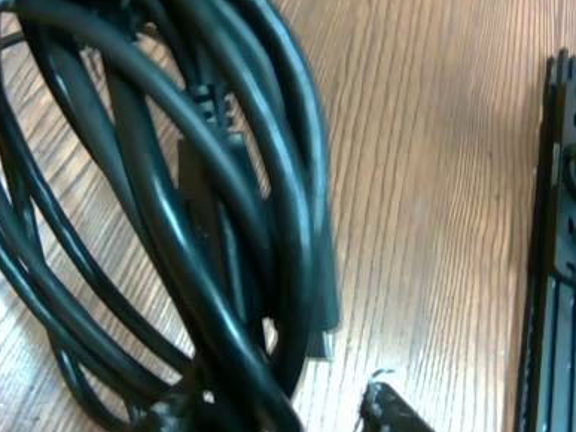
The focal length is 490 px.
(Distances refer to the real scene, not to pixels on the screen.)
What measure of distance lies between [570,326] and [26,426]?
0.36 metres

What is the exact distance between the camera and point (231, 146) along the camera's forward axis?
84 millimetres

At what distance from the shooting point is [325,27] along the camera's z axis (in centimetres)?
38.0

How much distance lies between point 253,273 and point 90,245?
0.20 meters

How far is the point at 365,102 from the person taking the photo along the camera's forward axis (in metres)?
0.37

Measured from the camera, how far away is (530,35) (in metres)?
0.50

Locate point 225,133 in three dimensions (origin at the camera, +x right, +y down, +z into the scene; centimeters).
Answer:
(-1.1, -1.4, 8.4)

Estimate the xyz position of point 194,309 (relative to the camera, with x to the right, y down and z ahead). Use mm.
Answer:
(-16, 16, 83)

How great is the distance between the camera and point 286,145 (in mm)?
83

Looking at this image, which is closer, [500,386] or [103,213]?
[103,213]

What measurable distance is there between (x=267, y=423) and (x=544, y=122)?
456mm

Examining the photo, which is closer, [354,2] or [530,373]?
[530,373]

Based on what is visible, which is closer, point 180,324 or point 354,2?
point 180,324

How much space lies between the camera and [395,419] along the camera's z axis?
0.07 meters

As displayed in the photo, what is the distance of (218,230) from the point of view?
86 millimetres

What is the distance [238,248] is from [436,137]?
0.34 m

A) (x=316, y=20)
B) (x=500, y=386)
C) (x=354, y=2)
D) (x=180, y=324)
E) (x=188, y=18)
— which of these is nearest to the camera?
(x=188, y=18)

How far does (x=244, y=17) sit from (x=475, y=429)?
0.32 meters

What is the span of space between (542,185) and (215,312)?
0.41 m

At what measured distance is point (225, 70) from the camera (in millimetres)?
82

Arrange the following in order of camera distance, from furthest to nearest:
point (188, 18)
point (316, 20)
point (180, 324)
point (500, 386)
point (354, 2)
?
point (354, 2)
point (316, 20)
point (500, 386)
point (180, 324)
point (188, 18)

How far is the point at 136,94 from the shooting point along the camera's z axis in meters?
0.08

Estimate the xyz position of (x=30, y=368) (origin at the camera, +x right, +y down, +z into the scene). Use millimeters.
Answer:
(-123, 73, 227)
